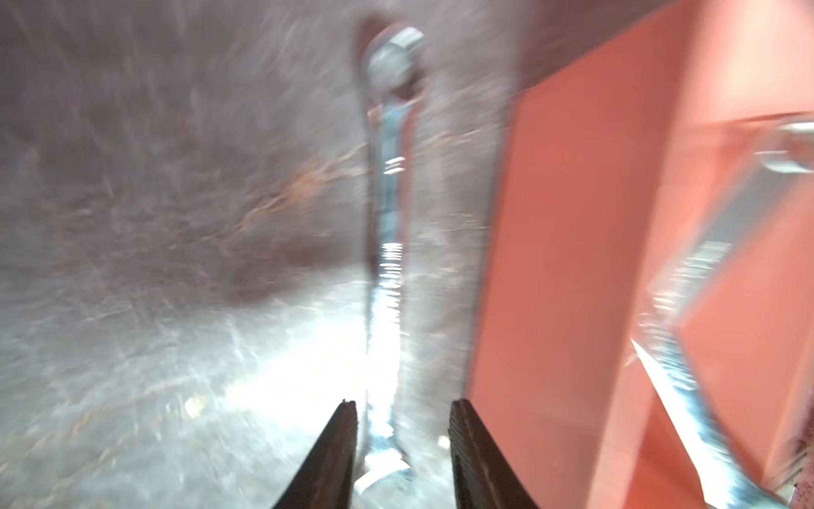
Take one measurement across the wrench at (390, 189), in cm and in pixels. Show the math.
Actual size: about 21.8 cm
Edge pixels: (385, 477), (393, 24)
Apparent size = sqrt((393 - 385)^2 + (477 - 24)^2) = 453 px
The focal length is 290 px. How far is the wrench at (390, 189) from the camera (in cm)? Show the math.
Distance from the camera = focal length * actual size / apparent size = 290 * 21.8 / 453 = 14.0 cm
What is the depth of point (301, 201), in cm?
12.5
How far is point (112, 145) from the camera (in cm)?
9.9
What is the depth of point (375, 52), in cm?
12.5
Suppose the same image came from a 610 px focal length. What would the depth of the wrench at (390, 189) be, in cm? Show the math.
Distance from the camera = focal length * actual size / apparent size = 610 * 21.8 / 453 = 29.4 cm
